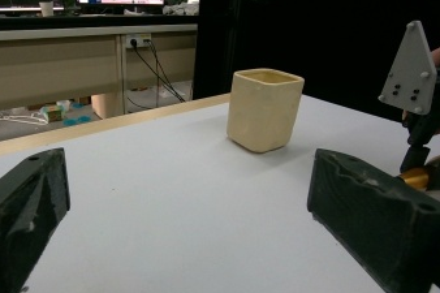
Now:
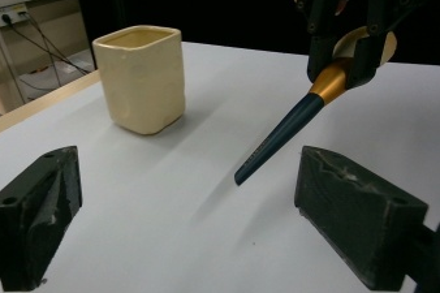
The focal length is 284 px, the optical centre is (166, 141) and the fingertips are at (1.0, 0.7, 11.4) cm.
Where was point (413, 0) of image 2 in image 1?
out of view
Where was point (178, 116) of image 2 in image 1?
[282, 145]
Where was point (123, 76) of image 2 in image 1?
[251, 101]
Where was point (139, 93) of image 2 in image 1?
[261, 117]
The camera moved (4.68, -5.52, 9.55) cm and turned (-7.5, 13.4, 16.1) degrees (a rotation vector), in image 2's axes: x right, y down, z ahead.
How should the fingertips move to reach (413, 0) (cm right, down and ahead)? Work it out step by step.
Same point in image 1: out of view, so can't triangulate
Depth ≈ 18.0 cm
Right of the camera ≈ 15.8 cm
Down from the camera ≈ -9.0 cm
From the fingertips = (right, down, depth) − fingertips = (15.8, -9.0, 18.0) − (1.0, 0.7, 11.4) = (14.8, -9.7, 6.6) cm
Would the fingertips close on that exact spot? no
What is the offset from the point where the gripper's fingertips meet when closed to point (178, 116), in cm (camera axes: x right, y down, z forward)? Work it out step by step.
Same point in image 1: (282, 145)
Lens distortion: small
Corrected for the turn = (282, 145) rotated by (7.5, -13.4, -16.1) degrees = (203, 87)
Shift in y = 87 − 116 = -29 px
Pixels from centre = 87 − 141 = -54 px
Depth = (focal length × move down − pixels from centre × move ahead) / shift = (284 × (-5.52) − (-54) × 9.55) / (-29) = (-1567.68 − (-515.7)) / (-29) = -1051.98 / (-29) = 36.3 cm
Right of the camera = (x − centre x) × depth / focal length = (178 − 166) × 36.3 / 284 = 1.5 cm
Down from the camera = (y − centre y) × depth / focal length = (116 − 141) × 36.3 / 284 = -3.2 cm
From the fingertips = (right, down, depth) − fingertips = (1.5, -3.2, 36.3) − (1.0, 0.7, 11.4) = (0.5, -3.9, 24.9) cm
Would the fingertips close on that exact spot? no
